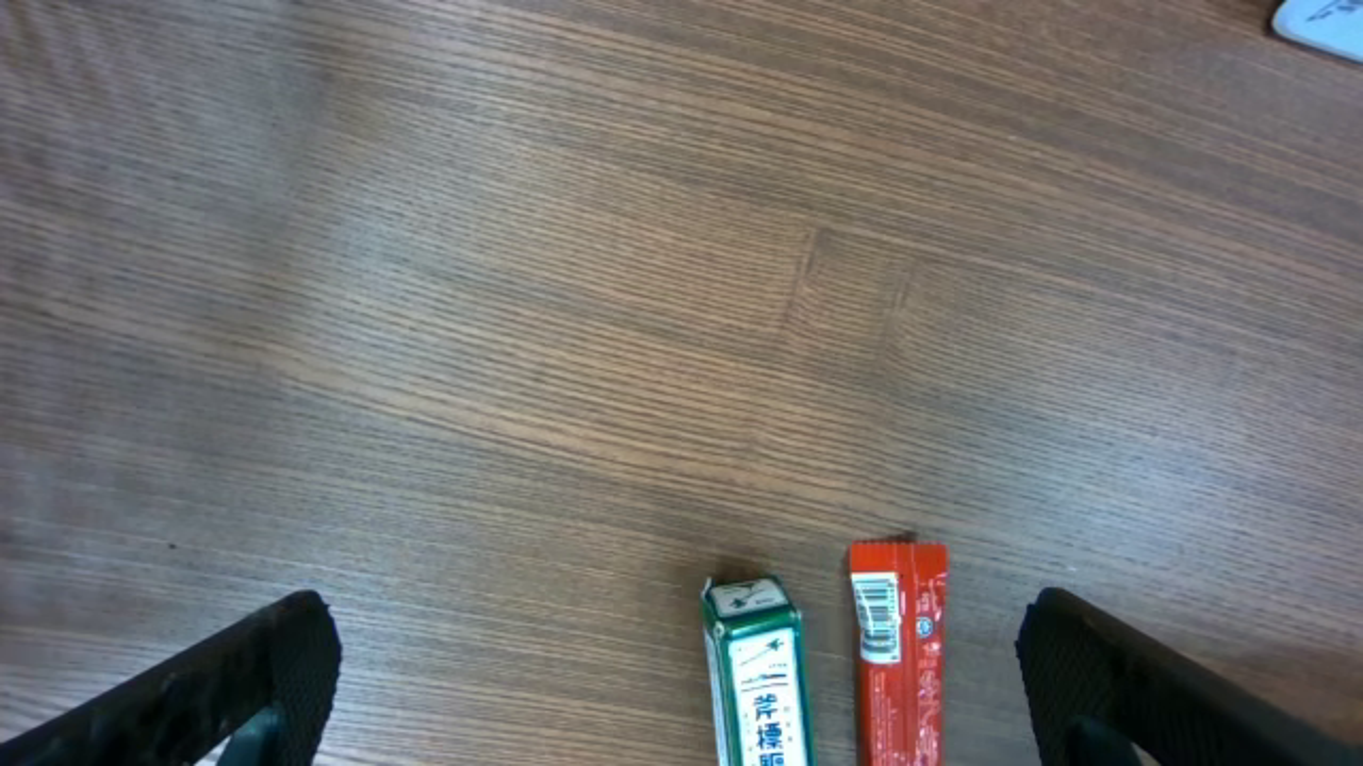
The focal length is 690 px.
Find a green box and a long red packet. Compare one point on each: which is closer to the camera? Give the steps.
Green box: pixel (754, 635), depth ≈ 22.2 cm
Long red packet: pixel (897, 571), depth ≈ 24.7 cm
Depths: 22.2 < 24.7
Answer: green box
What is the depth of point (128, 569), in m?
0.226
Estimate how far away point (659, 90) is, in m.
0.227
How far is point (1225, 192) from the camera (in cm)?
25.2
